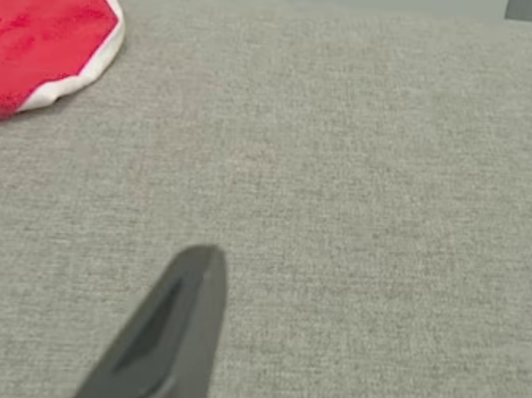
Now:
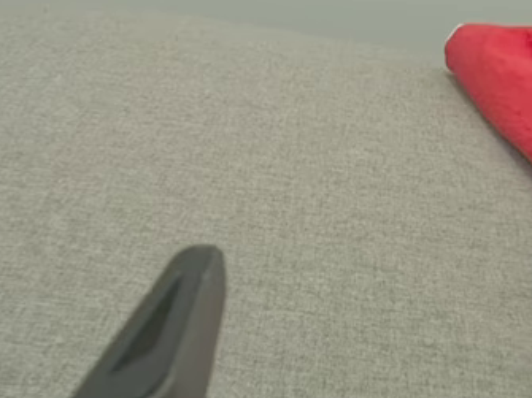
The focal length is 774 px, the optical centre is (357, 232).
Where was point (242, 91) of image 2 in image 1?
[86, 80]
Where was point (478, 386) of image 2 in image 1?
out of view
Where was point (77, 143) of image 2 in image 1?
out of view
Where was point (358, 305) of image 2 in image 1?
out of view
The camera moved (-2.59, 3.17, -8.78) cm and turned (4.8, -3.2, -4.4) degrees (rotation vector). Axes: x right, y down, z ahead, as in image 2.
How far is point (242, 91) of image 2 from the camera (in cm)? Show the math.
In image 1: (86, 80)
Lens distortion: small
Corrected for the turn = (86, 80) rotated by (-4.8, 3.2, 4.4) degrees = (146, 130)
Disparity in x = 146 - 242 = -96 px
Pixels from centre = 146 - 357 = -211 px
Depth = (focal length * move right - pixels from centre * move ahead) / disparity = (774 * (-2.59) - (-211) * (-8.78)) / (-96) = (-2004.66 - 1852.58) / (-96) = -3857.24 / (-96) = 40.2 cm
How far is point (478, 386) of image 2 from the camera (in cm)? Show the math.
In image 1: out of view, so can't triangulate
Depth: about 25.3 cm
